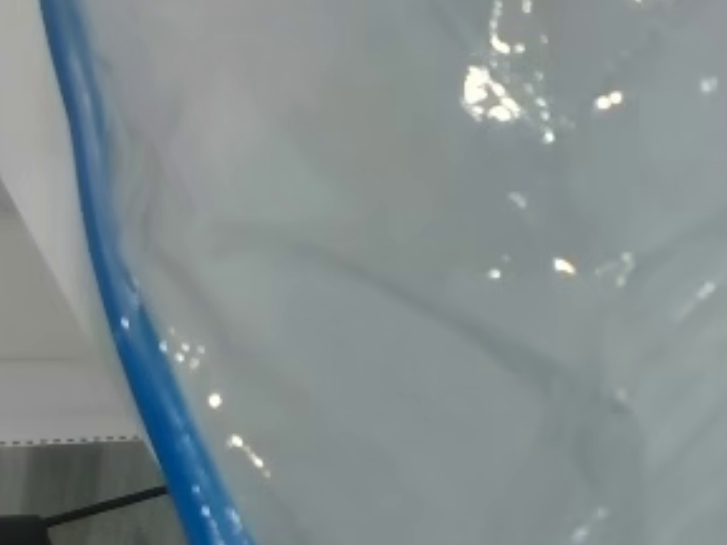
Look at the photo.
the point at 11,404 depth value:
166.3 cm
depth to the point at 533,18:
38.6 cm
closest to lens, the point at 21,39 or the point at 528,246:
the point at 528,246
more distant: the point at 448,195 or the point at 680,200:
the point at 448,195
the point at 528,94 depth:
38.7 cm
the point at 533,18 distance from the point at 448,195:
5.5 cm
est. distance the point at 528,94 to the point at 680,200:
6.1 cm
